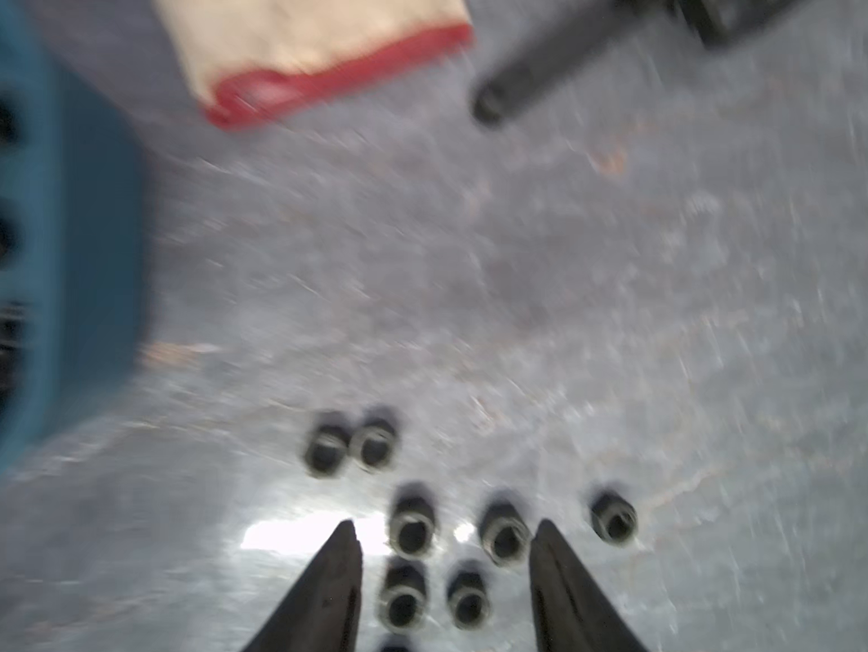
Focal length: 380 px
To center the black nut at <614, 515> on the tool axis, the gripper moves 93 millimetres to the right and 87 millimetres down.
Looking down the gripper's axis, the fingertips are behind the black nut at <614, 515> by 80 millimetres.
